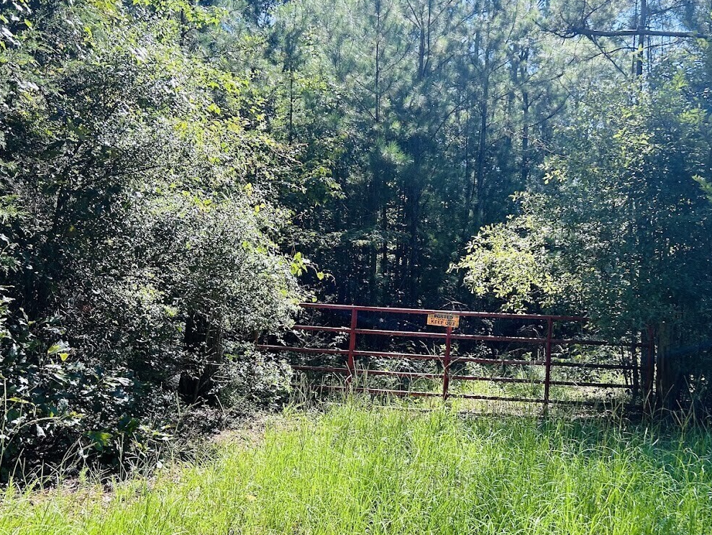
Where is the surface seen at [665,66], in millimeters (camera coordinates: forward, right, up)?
(6868, 3729, 2413)

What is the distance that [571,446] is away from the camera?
4.24 m

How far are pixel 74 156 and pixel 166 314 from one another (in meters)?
1.73

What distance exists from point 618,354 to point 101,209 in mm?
6836

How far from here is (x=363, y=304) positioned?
13329 millimetres

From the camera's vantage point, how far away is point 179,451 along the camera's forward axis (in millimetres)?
4940

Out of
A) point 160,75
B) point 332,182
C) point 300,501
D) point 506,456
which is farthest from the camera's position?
point 332,182

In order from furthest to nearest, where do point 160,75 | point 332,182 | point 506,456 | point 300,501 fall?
point 332,182 → point 160,75 → point 506,456 → point 300,501

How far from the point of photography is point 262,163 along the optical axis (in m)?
9.63

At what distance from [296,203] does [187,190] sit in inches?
234

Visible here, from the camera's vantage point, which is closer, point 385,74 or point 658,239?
point 658,239

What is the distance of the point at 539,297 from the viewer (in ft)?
34.7

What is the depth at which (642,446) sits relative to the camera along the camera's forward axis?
15.1 ft

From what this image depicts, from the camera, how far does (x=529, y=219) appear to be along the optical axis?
7564mm

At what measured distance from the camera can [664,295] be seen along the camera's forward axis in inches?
230

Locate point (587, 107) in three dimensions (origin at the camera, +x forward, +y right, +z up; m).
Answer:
(6.99, 2.83, 1.95)

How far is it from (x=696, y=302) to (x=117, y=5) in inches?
295

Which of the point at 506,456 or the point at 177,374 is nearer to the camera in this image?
the point at 506,456

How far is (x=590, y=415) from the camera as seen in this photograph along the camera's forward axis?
6.42 metres

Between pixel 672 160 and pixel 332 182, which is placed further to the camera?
pixel 332 182

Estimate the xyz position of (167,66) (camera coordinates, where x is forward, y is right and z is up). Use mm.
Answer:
(5881, -1845, 1974)

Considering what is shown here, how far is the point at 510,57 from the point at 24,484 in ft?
41.1

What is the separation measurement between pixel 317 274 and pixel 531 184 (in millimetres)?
7219
